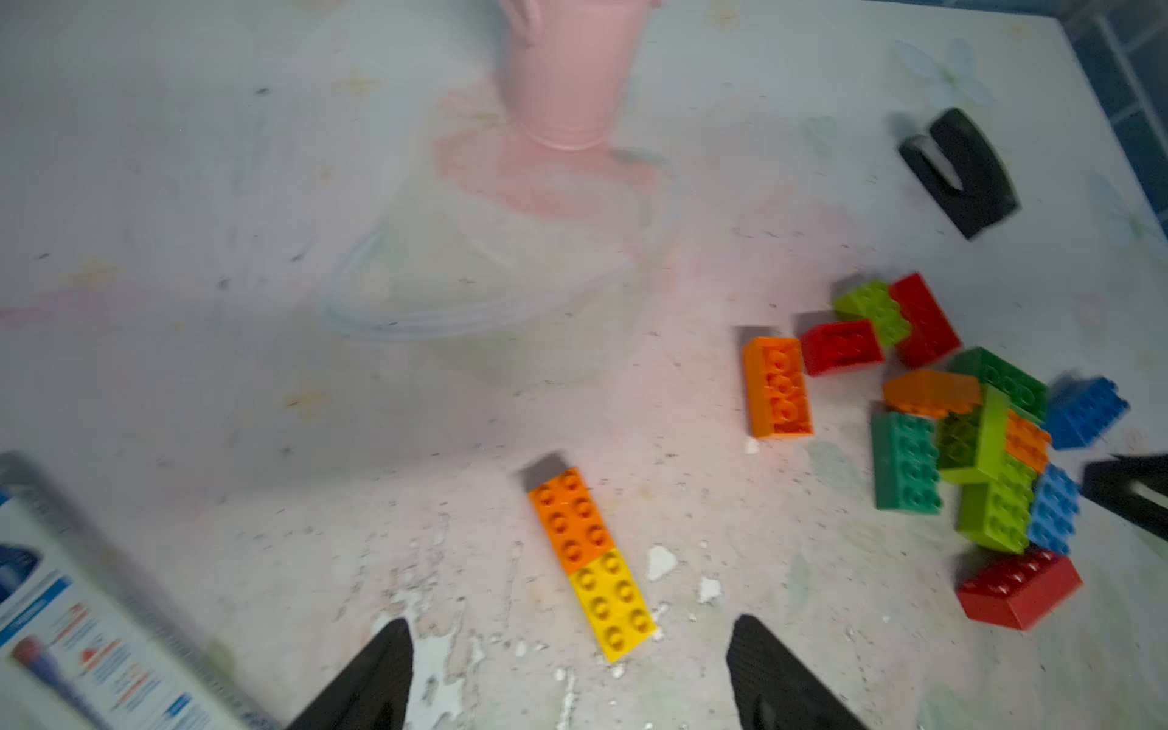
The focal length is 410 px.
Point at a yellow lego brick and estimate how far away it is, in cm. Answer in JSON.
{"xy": [614, 605], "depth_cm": 22.7}
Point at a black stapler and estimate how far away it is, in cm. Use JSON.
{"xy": [963, 168], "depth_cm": 34.4}
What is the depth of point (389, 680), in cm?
8.0
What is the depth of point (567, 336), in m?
0.28
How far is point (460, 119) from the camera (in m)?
0.30
